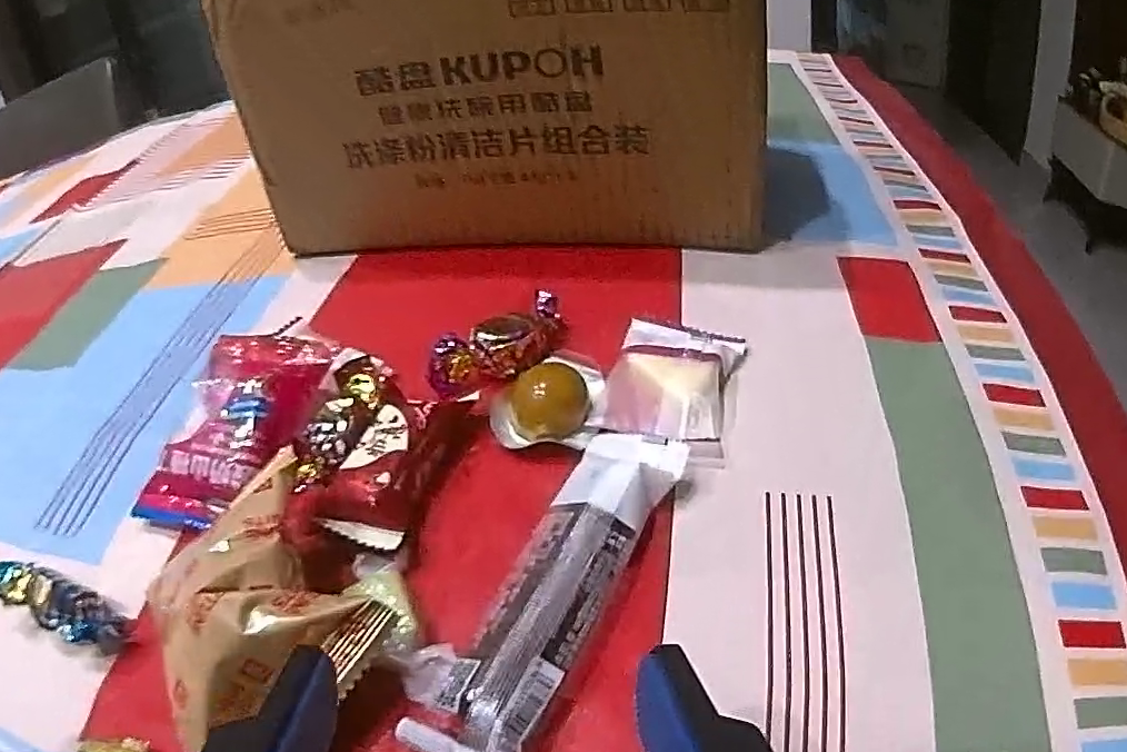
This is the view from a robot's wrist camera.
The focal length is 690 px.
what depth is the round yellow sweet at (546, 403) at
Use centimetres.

21.4

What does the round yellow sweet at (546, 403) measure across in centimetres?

2.5

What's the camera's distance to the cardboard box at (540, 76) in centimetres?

23.6

